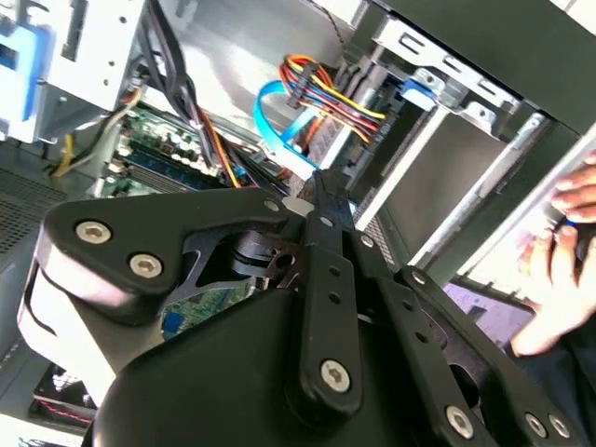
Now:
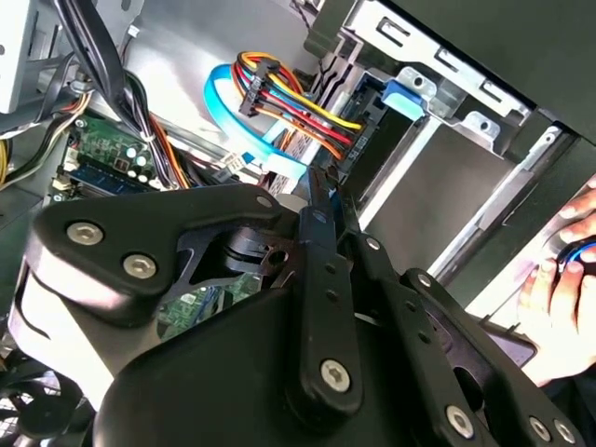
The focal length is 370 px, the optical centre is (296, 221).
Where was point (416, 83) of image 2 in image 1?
[428, 80]
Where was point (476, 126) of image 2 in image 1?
[476, 113]
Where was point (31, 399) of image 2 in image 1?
hidden
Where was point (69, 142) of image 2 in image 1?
[122, 131]
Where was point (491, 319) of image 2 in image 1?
[493, 286]
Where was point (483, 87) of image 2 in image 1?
[481, 83]
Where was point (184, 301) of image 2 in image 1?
hidden
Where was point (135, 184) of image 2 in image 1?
[179, 166]
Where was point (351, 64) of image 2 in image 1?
[374, 63]
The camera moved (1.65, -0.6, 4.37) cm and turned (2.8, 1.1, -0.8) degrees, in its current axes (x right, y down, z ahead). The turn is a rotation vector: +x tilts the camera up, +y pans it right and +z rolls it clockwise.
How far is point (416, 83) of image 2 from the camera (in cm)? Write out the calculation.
Same point in image 1: (428, 80)
Lens distortion: small
With the camera's turn undone = (428, 80) rotated by (-2.8, -1.1, 0.8) degrees = (420, 103)
Parallax in y = 103 − 83 = 20 px
Pixels from centre = 103 − 221 = -118 px
Depth = (focal length × move down − pixels from centre × move ahead) / parallax = (370 × (-0.6) − (-118) × 4.37) / 20 = (-222 − (-515.66)) / 20 = 293.66 / 20 = 14.7 cm
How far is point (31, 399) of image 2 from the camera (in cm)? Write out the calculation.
Same point in image 1: hidden, so can't triangulate
Depth by eye ≈ 31.3 cm
